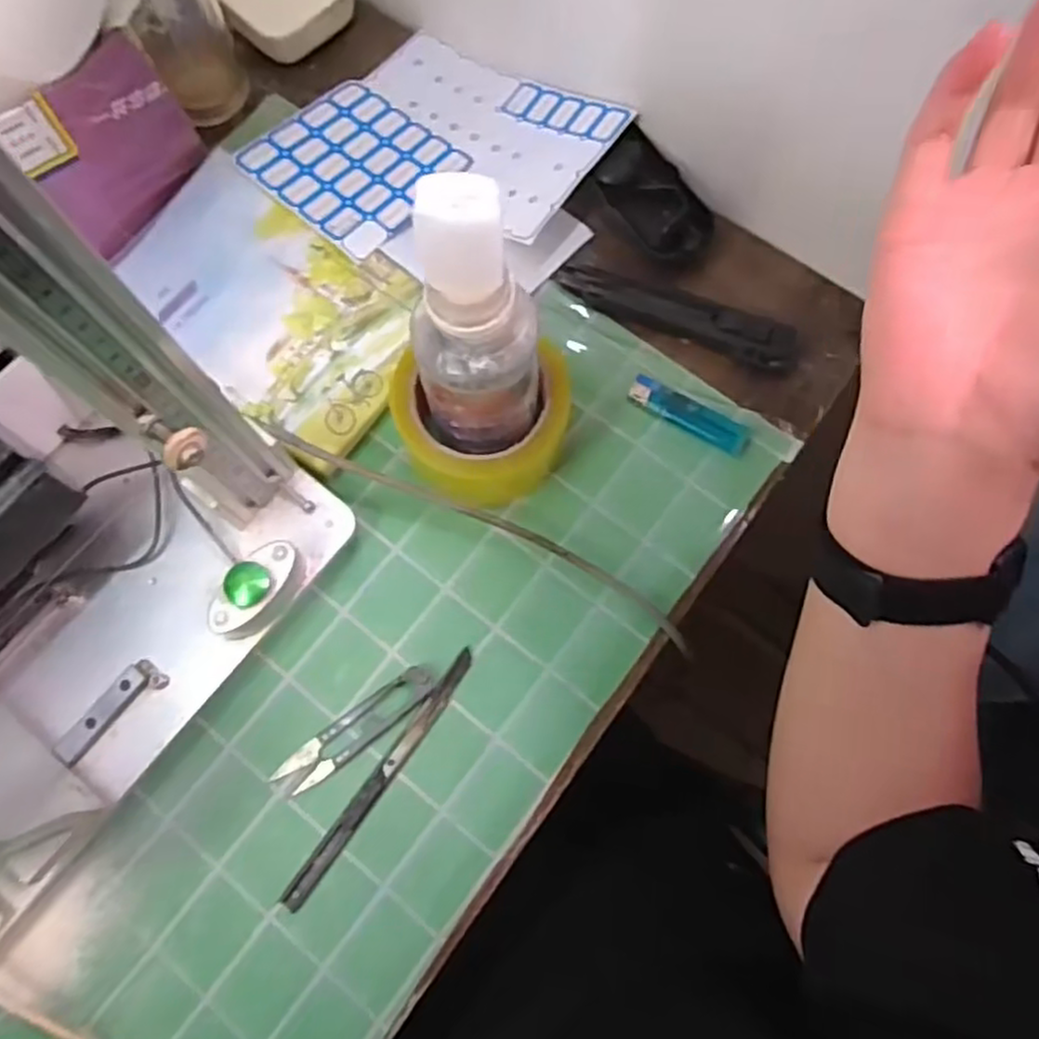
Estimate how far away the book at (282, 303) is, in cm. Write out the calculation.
Edges: (140, 238), (387, 404)
True size ≈ 19.4 cm
Size in the image = √((387 - 140)² + (404 - 238)²) = 298 px
Focal length ≈ 730 px
Depth = focal length · true size / size in the image = 730 · 19.4 / 298 = 47.5 cm
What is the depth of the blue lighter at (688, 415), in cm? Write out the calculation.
Edges: (632, 385), (747, 444)
True size ≈ 8.2 cm
Size in the image = √((747 - 632)² + (444 - 385)²) = 129 px
Depth = focal length · true size / size in the image = 730 · 8.2 / 129 = 46.4 cm
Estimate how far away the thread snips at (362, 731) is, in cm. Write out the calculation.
Edges: (280, 788), (435, 670)
True size ≈ 11.0 cm
Size in the image = √((435 - 280)² + (788 - 670)²) = 195 px
Depth = focal length · true size / size in the image = 730 · 11.0 / 195 = 41.2 cm
